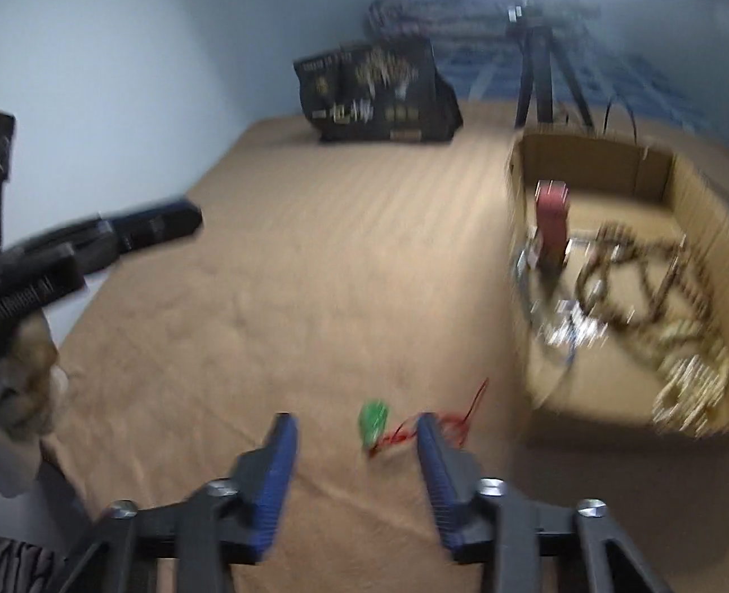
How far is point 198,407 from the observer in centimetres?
24.4

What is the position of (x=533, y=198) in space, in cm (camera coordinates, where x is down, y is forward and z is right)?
(-9.3, 28.5, 15.5)

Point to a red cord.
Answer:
(397, 436)

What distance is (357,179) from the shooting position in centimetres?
40.4

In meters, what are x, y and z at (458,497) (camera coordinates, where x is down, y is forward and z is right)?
(0.045, 0.068, 0.022)

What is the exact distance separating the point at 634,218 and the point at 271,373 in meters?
0.337

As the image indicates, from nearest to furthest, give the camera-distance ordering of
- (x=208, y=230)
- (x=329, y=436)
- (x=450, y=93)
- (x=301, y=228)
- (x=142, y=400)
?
(x=329, y=436) < (x=142, y=400) < (x=301, y=228) < (x=450, y=93) < (x=208, y=230)

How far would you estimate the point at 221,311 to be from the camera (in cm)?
31.3

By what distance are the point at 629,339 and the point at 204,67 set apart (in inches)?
31.73

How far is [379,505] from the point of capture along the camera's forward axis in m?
0.163

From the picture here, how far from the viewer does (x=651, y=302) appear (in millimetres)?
184

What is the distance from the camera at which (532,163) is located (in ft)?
0.919

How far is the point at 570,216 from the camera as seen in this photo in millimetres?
256

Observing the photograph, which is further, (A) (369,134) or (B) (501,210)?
(A) (369,134)

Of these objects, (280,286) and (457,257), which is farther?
(280,286)

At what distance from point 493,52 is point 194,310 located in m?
1.109

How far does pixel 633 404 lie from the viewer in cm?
14.6

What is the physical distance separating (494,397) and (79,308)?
2.024 ft
